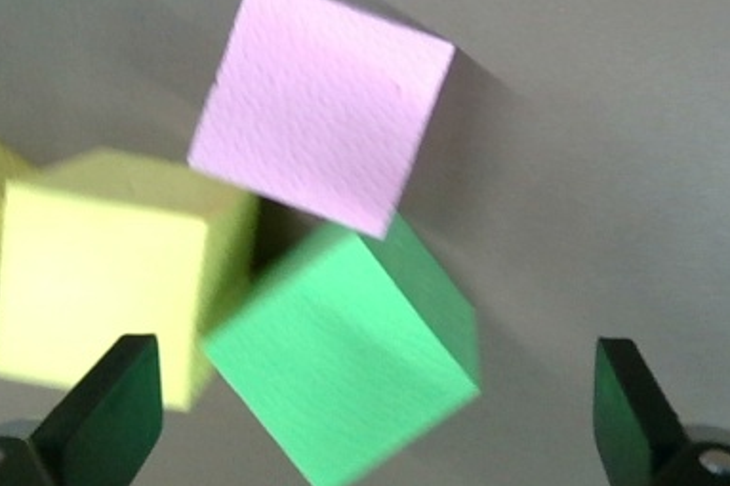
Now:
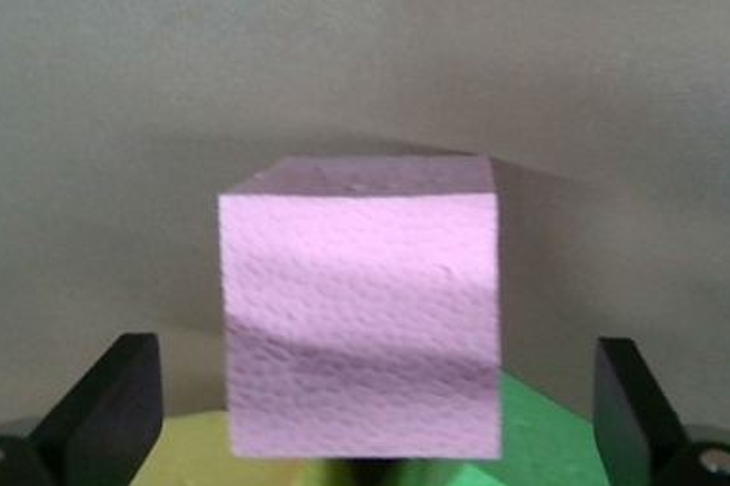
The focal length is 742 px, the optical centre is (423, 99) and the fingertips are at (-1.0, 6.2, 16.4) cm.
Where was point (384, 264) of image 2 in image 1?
[354, 67]
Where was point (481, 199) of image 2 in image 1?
[443, 45]
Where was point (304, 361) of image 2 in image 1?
[267, 115]
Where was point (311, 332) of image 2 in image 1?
[282, 96]
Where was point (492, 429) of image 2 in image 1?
[384, 215]
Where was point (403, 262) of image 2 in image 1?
[368, 70]
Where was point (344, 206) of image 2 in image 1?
[342, 11]
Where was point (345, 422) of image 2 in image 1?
[280, 170]
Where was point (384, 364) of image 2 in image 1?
[325, 139]
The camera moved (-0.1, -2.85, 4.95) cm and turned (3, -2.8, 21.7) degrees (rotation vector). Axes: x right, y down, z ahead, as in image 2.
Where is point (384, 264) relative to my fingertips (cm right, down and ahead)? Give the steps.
In image 1: (354, 67)
Lens distortion: small
Without the rotation = (354, 67) rotated by (-3, 2.8, -21.7) degrees = (390, 126)
Parallax in y = 126 - 264 = -138 px
Pixels from centre = 126 - 99 = 27 px
Depth = (focal length * move down - pixels from centre * move ahead) / parallax = (742 * (-2.85) - 27 * 4.95) / (-138) = (-2114.7 - 133.65) / (-138) = -2248.35 / (-138) = 16.3 cm
Right of the camera = (x - centre x) * depth / focal length = (384 - 423) * 16.3 / 742 = -0.9 cm
Down from the camera = (y - centre y) * depth / focal length = (264 - 99) * 16.3 / 742 = 3.6 cm
Offset = (right, down, depth) - fingertips = (-0.9, 3.6, 16.3) - (-1.0, 6.2, 16.4) = (0.1, -2.6, -0.1) cm
Between the fingers? no
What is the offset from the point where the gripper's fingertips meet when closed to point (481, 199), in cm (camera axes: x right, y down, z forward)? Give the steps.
In image 1: (443, 45)
Lens distortion: small
Without the rotation = (443, 45) rotated by (-3, 2.8, -21.7) degrees = (464, 73)
Parallax in y = 73 - 199 = -126 px
Pixels from centre = 73 - 99 = -26 px
Depth = (focal length * move down - pixels from centre * move ahead) / parallax = (742 * (-2.85) - (-26) * 4.95) / (-126) = (-2114.7 - (-128.7)) / (-126) = -1986 / (-126) = 15.8 cm
Right of the camera = (x - centre x) * depth / focal length = (481 - 423) * 15.8 / 742 = 1.2 cm
Down from the camera = (y - centre y) * depth / focal length = (199 - 99) * 15.8 / 742 = 2.1 cm
Offset = (right, down, depth) - fingertips = (1.2, 2.1, 15.8) - (-1.0, 6.2, 16.4) = (2.2, -4.1, -0.6) cm
Between the fingers? no
